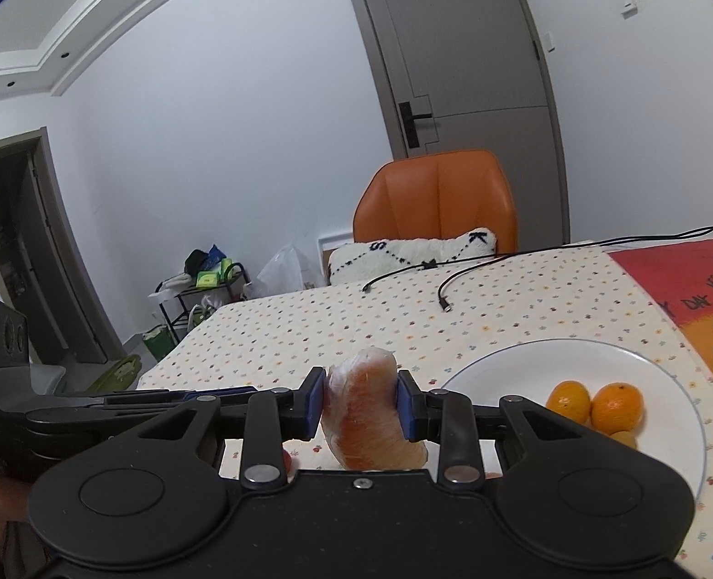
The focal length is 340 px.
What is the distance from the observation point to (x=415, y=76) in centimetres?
140.9

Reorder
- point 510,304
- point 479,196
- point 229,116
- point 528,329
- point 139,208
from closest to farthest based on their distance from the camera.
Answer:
point 528,329, point 510,304, point 479,196, point 229,116, point 139,208

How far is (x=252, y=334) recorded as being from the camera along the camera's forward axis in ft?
1.660

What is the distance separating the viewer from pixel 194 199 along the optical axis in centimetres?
188.4

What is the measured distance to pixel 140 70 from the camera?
154.5cm

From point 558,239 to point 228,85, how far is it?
79.16 inches

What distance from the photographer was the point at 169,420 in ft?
0.244

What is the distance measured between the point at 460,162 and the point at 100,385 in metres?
2.774

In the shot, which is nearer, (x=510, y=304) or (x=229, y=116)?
(x=510, y=304)

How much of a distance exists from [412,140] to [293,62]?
2.483 ft

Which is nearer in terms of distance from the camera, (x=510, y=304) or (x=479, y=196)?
(x=510, y=304)

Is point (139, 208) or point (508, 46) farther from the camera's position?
point (139, 208)

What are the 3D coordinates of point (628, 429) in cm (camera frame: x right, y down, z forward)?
(18.6, 9.6, 16.3)

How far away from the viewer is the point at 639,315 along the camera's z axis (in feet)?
0.938

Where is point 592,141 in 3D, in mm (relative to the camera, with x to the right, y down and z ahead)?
(979, -622, 1073)

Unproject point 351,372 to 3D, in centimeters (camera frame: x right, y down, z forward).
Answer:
(-0.2, 2.9, 11.8)

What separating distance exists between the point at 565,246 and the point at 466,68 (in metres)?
1.332

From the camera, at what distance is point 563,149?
139.6 centimetres

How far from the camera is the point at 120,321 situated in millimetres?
2404

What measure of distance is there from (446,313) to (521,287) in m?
0.112

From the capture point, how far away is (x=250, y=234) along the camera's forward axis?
1926 mm

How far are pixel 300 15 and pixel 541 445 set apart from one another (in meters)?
1.978

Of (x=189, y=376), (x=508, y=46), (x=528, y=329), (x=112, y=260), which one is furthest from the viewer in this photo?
(x=112, y=260)
